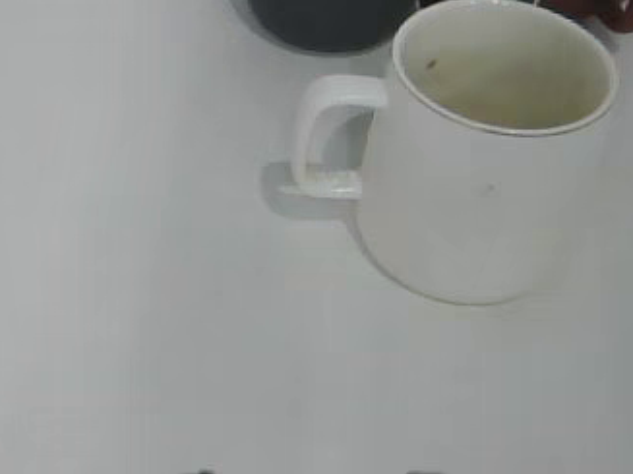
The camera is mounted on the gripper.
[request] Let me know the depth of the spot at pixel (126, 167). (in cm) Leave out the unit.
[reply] 41.8
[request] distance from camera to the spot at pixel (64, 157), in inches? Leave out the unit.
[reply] 16.5
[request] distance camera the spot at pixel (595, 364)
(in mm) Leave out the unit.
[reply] 364
